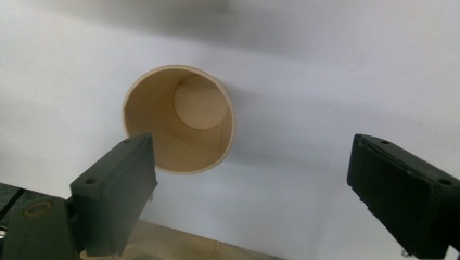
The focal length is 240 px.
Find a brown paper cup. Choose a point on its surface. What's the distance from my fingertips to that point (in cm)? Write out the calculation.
Where the fingertips would meet: at (248, 143), depth ≈ 11.2 cm
Brown paper cup: at (178, 107), depth ≈ 22.6 cm
Ahead = object depth − fingertip depth = 22.6 − 11.2 = 11.4 cm
Right of the fingertips ≈ -5.8 cm
Down from the fingertips ≈ -2.8 cm
Total distance = √(ahead² + right² + down²) = √(11.4² + (-5.8)² + (-2.8)²) = 13.1 cm
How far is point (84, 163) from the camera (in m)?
0.256
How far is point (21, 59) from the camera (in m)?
0.229
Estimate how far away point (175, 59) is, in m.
0.218
